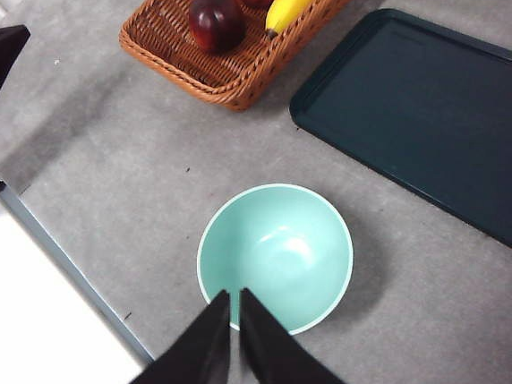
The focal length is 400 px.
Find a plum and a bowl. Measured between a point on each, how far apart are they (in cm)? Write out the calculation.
Plum: pixel (216, 21), depth ~ 42.8 cm
Bowl: pixel (276, 255), depth ~ 35.8 cm
Gap across the image ~ 24.6 cm
Depth gap = 42.8 - 35.8 = 7.0 cm
Straight-line distance = sqrt(gap across the image**2 + depth gap**2) = sqrt(24.6**2 + 7.0**2) = 25.6 cm
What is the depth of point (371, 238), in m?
0.344
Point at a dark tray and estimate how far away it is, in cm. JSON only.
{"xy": [413, 109], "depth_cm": 37.6}
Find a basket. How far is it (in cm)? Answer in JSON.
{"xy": [226, 67], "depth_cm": 46.2}
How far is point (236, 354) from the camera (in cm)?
33.9
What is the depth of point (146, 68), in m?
0.514
